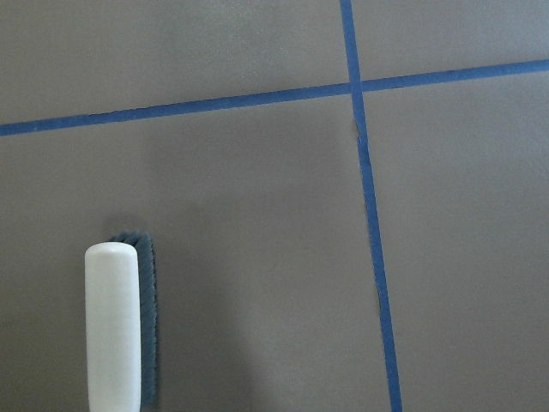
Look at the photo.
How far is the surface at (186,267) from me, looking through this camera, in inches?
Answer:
Its depth is about 14.0 inches.
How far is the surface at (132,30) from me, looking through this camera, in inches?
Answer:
Its depth is about 14.1 inches.
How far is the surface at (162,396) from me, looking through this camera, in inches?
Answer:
Its depth is about 13.9 inches.
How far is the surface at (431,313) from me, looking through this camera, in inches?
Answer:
Its depth is about 14.1 inches.
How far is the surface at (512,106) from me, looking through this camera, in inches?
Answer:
Its depth is about 14.4 inches.
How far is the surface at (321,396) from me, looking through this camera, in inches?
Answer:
Its depth is about 14.0 inches.
